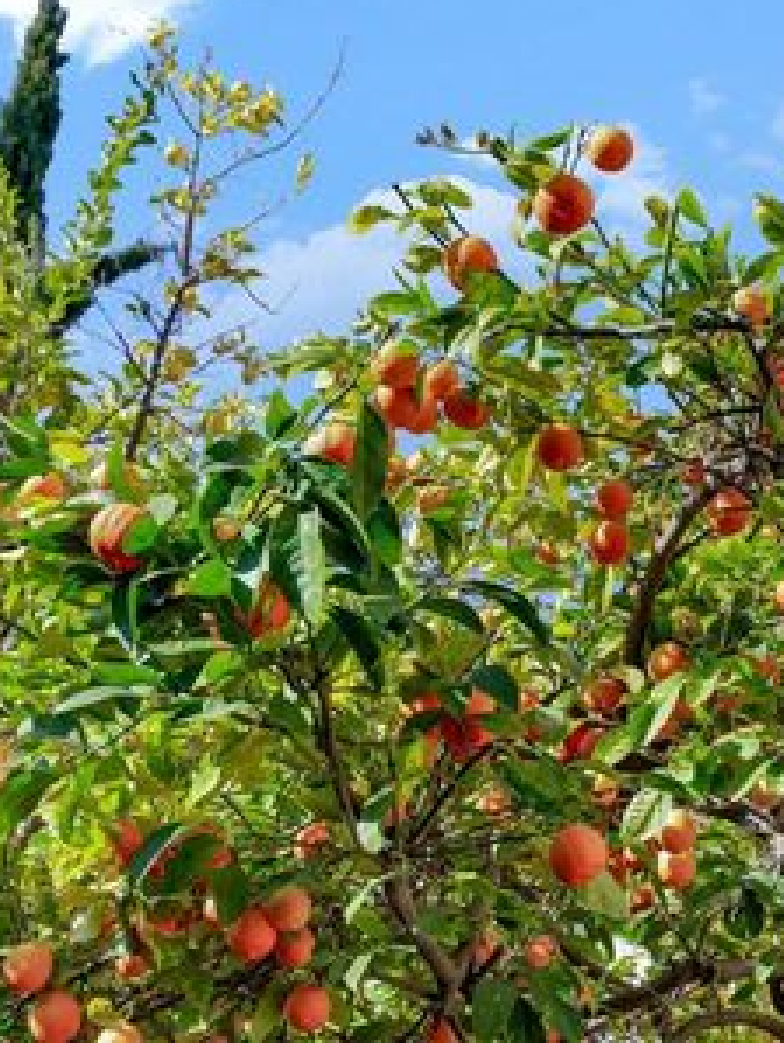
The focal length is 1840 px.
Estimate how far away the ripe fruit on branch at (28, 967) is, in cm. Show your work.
Edges: (30, 941), (30, 995)
Actual size ≈ 8.5 cm
Size in the image = 995 - 941 = 54 px
Distance = focal length × actual size / size in the image = 1840 × 8.5 / 54 = 289.6 cm
